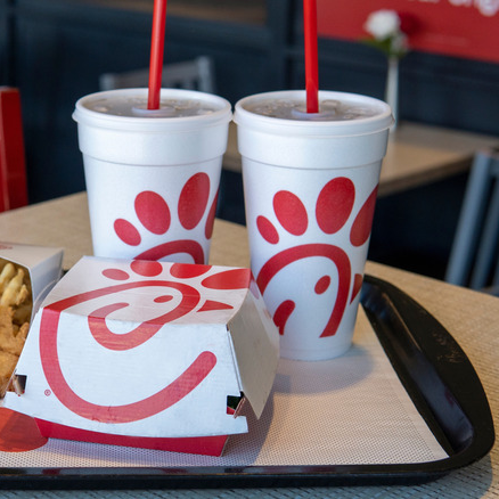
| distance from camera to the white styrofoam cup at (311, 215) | 0.763 meters |
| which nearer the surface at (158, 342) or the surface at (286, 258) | the surface at (158, 342) |
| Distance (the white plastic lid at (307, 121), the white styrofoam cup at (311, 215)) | 0.057 meters |
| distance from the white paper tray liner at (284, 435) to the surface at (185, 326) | 0.103 meters |
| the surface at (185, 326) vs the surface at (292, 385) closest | the surface at (185, 326) |
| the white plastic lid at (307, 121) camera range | 0.744 meters |
